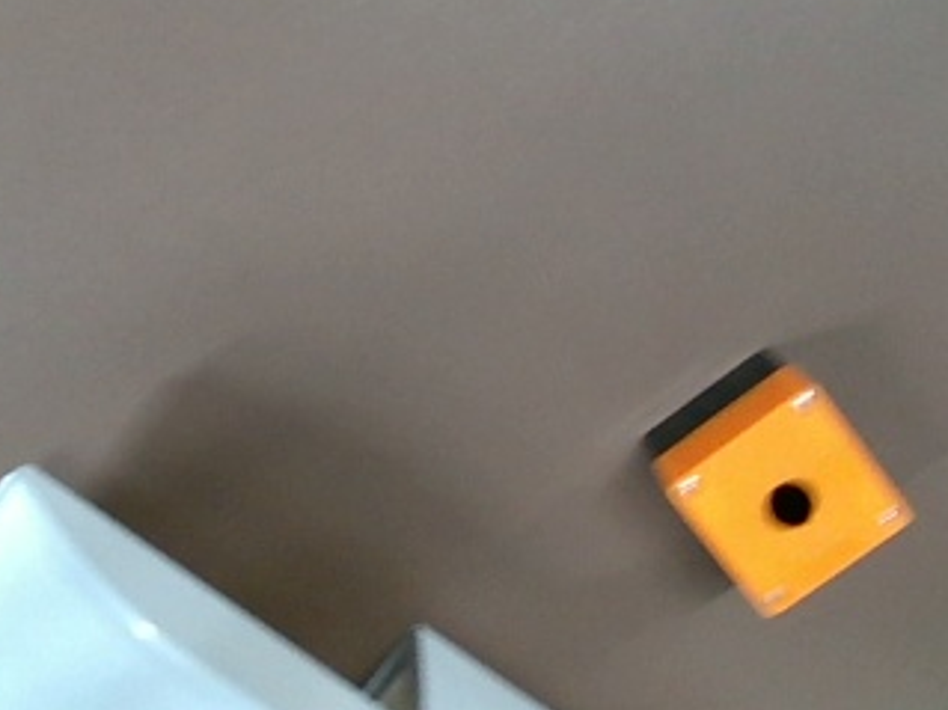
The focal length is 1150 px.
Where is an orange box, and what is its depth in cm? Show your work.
Pixel: (765, 467)
Opposite edges: (706, 389), (842, 573)
Apparent size = √((842 - 706)² + (573 - 389)²) = 229 px
Real size ≈ 10.0 cm
Distance from the camera = focal length · real size / apparent size = 1150 · 10.0 / 229 = 50.2 cm
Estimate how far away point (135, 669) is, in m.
0.473
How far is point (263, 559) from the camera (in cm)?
54.8
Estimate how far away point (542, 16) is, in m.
0.487
